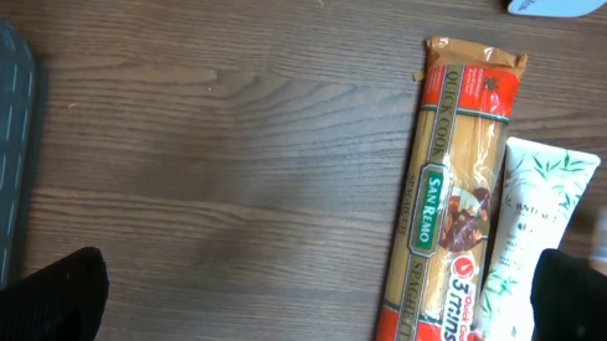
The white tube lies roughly 13.4 inches from the fingertips.
